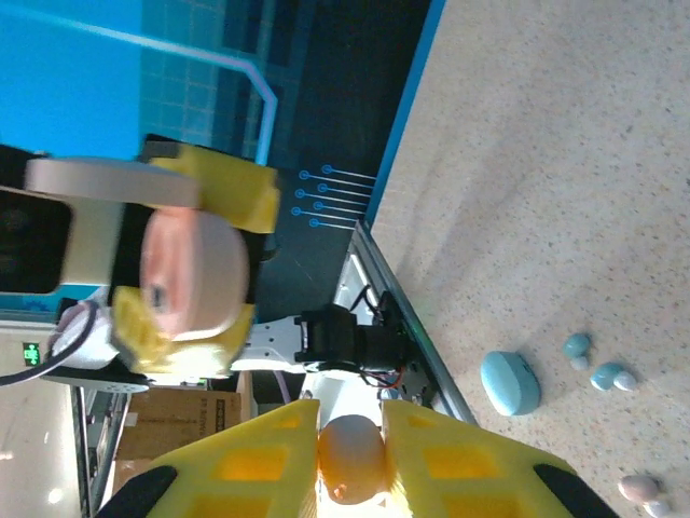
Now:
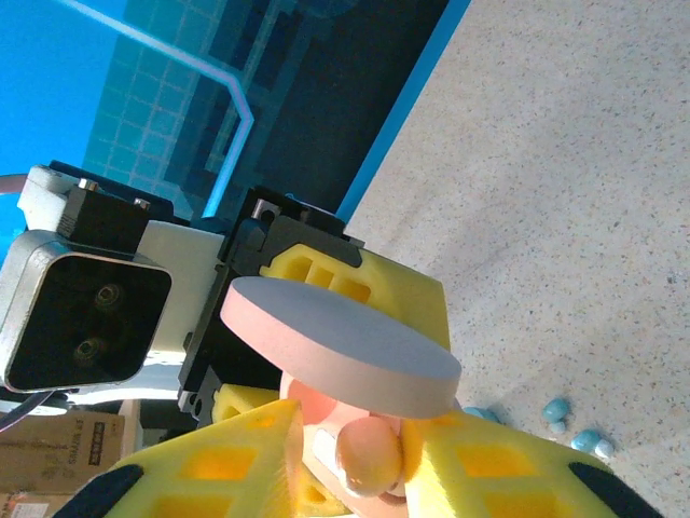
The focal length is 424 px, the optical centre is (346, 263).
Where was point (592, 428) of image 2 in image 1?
[615, 361]
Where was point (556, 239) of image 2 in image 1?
[570, 159]
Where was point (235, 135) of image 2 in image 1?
[263, 118]
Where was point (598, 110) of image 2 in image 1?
[606, 0]
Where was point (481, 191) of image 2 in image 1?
[496, 124]
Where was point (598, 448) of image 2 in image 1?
[618, 381]
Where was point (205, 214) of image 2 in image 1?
hidden
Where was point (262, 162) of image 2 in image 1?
[294, 139]
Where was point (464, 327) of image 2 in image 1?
[490, 270]
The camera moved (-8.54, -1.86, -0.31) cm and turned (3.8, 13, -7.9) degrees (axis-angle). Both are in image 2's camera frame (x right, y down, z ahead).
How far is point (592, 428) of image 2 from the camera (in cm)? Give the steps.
Same point in image 1: (615, 361)
Lens distortion: small
Corrected for the turn = (615, 361) rotated by (-3.8, -13, 7.9) degrees = (483, 406)
Disparity in x = 483 − 592 = -109 px
Pixels from centre = 483 − 346 = 137 px
Depth = (focal length × move right − pixels from centre × move ahead) ÷ disparity = (424 × (-8.54) − 137 × (-0.31)) ÷ (-109) = (-3620.96 − (-42.47)) ÷ (-109) = -3578.49 ÷ (-109) = 32.8 cm
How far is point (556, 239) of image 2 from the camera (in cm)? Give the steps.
Same point in image 1: (570, 159)
Lens distortion: small
Corrected for the turn = (570, 159) rotated by (-3.8, -13, 7.9) degrees = (466, 218)
Disparity in x = 466 − 556 = -90 px
Pixels from centre = 466 − 346 = 120 px
Depth = (focal length × move right − pixels from centre × move ahead) ÷ disparity = (424 × (-8.54) − 120 × (-0.31)) ÷ (-90) = (-3620.96 − (-37.2)) ÷ (-90) = -3583.76 ÷ (-90) = 39.8 cm
